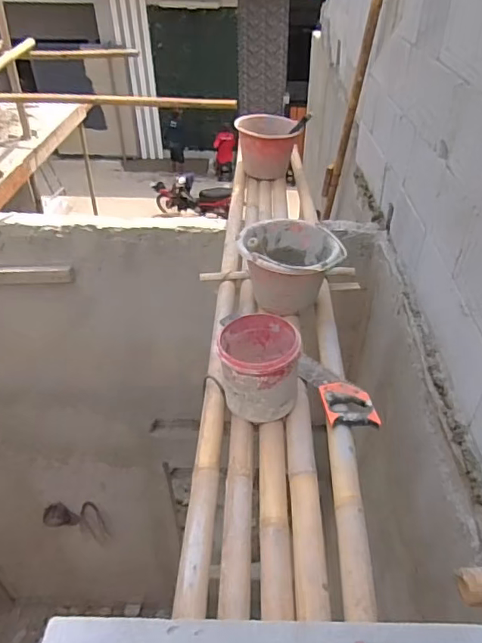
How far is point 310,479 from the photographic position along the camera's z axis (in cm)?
102.6

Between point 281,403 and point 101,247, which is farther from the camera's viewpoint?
point 101,247

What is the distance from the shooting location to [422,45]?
155.5 cm

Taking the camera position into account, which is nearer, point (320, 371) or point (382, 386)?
point (320, 371)

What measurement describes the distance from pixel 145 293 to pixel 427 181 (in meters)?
1.23

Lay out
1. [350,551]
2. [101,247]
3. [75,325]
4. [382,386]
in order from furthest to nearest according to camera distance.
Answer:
1. [75,325]
2. [101,247]
3. [382,386]
4. [350,551]

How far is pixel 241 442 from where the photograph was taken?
111.2cm

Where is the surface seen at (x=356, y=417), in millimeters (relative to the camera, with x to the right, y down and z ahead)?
(266, 221, 1111)

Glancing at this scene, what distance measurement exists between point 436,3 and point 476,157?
60.4 centimetres

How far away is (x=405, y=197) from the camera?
5.488 feet

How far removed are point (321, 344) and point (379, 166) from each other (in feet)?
3.24

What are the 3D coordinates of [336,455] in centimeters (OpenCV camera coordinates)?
(21.6, 30.5, 109.5)

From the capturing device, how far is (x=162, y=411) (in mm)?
2626

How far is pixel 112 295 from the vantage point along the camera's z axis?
7.173 ft

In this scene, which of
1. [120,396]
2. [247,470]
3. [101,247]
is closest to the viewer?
[247,470]

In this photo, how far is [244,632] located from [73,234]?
1.67 metres

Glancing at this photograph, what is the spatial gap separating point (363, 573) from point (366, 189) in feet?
5.71

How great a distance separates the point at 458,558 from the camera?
3.360ft

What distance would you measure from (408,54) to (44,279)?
159.3 cm

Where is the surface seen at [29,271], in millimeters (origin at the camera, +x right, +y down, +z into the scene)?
(-860, -198, 2081)

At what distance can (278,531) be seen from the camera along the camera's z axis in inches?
37.07

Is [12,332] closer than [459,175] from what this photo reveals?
No

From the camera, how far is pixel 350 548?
88.7 cm
